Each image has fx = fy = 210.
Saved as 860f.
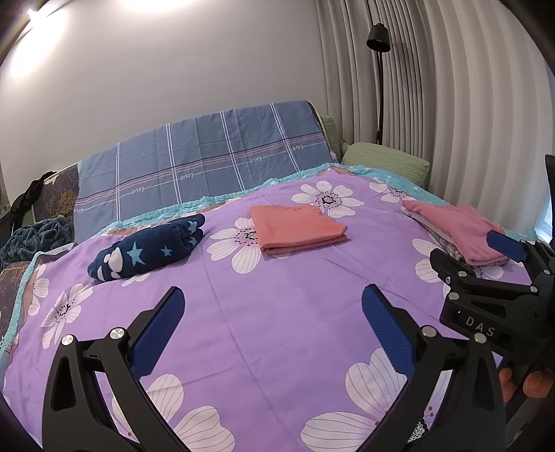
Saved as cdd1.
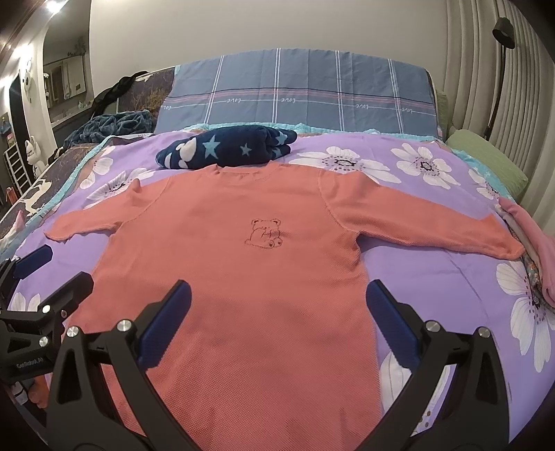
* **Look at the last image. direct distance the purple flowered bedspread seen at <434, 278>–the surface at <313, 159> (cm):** 33.3
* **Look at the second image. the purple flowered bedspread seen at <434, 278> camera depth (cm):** 20.1
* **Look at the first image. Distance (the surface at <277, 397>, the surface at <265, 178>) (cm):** 98.0
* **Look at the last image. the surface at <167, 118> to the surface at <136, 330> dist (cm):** 106.6
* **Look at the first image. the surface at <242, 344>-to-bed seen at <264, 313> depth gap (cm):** 4.5
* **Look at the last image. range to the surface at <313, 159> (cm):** 44.1
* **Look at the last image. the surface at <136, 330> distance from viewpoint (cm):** 6.2
